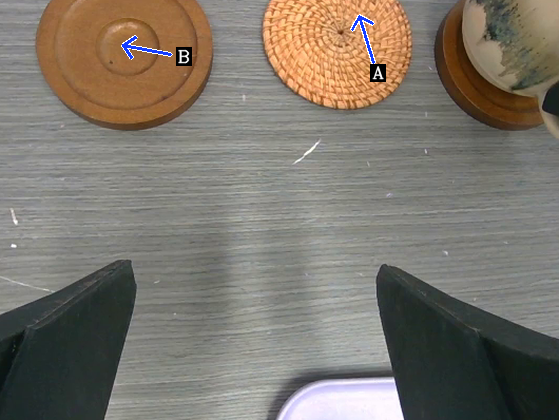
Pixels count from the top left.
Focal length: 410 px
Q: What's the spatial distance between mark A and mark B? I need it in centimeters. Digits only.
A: 16.3
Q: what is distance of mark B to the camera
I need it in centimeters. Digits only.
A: 26.5
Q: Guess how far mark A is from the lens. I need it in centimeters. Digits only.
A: 29.7
